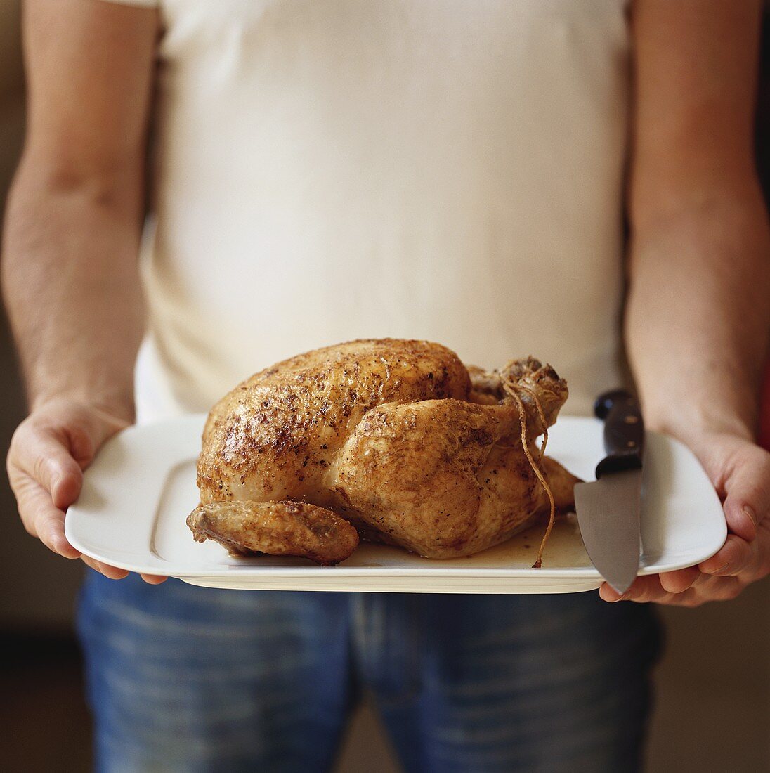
### Can you tell how far the white platter is from the camera?
~852mm

### Say whether the whole roasted chicken at x=379, y=453 sits closer to the lens than the dark knife handle does.
yes

### I want to know how far the kitchen twine on chicken at x=533, y=465 is from the camera.
~795mm

### How much is the distance from the kitchen twine on chicken at x=533, y=465 to the white platter at x=167, y=494?
~236mm

### Farther one, the spot at x=457, y=236 or the knife at x=615, y=493?
the spot at x=457, y=236

